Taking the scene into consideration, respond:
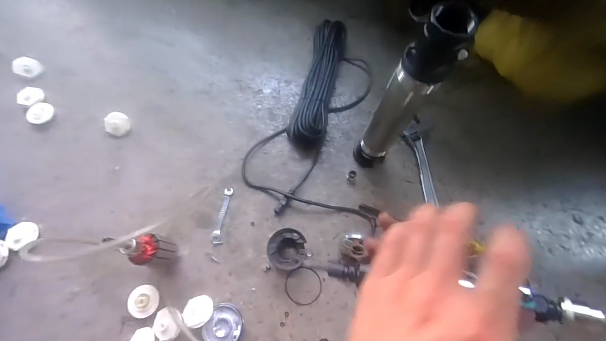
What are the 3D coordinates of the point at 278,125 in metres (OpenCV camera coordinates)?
(-0.063, -0.114, 0.690)

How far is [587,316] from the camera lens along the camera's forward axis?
19.6cm

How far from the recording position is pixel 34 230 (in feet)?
1.863

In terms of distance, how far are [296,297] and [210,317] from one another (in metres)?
0.166

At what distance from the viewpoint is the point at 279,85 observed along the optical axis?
734mm

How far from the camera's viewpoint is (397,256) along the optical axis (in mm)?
181

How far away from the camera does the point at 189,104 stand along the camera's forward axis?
70.1 cm

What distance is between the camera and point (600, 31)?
598mm

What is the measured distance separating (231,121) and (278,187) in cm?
21.3

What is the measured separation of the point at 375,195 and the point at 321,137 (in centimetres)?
18.2

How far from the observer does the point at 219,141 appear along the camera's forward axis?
665 mm

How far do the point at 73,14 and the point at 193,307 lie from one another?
3.033 feet

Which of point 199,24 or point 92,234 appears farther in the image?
point 199,24

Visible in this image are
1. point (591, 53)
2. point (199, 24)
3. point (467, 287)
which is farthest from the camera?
point (199, 24)

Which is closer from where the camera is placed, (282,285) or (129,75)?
(282,285)

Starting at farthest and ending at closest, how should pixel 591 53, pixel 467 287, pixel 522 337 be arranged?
1. pixel 591 53
2. pixel 522 337
3. pixel 467 287

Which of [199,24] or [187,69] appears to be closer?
[187,69]

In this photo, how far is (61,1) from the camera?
0.838 meters

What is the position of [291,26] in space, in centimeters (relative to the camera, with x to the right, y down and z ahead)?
(-3.6, -43.4, 82.5)

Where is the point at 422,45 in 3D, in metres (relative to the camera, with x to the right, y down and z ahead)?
(0.155, -0.162, 0.354)

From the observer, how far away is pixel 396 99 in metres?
0.440

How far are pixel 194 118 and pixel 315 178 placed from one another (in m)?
0.342

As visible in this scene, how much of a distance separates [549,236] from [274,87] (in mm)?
744
